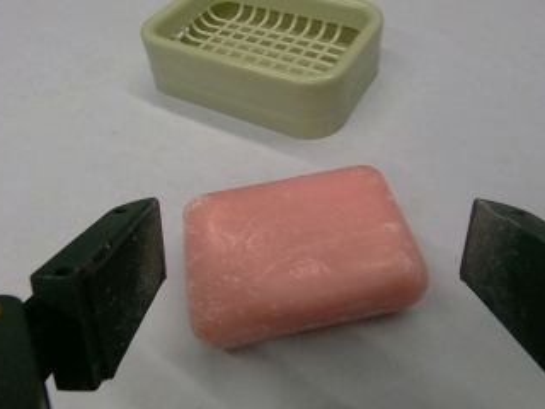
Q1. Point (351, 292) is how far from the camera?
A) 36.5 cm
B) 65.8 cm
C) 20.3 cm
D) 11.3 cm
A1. D

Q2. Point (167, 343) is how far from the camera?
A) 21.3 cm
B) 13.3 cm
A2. B

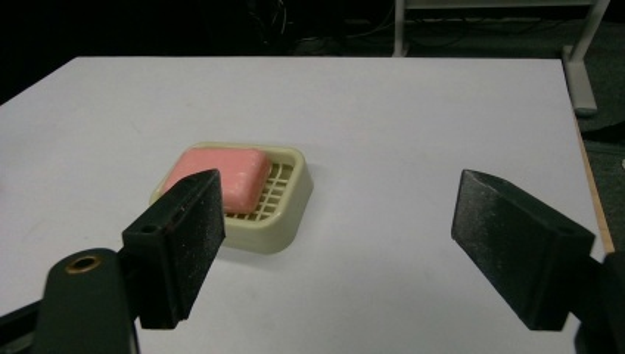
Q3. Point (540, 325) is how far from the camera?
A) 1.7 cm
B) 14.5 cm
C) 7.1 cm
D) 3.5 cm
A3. C

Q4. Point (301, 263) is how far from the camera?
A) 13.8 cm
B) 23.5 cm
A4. B

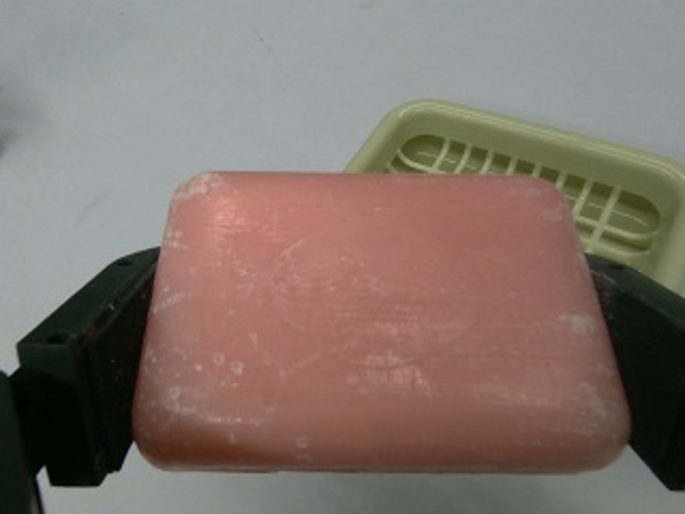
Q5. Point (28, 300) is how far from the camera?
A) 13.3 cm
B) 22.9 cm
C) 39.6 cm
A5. B

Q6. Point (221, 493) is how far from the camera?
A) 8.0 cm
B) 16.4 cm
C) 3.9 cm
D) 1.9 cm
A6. B

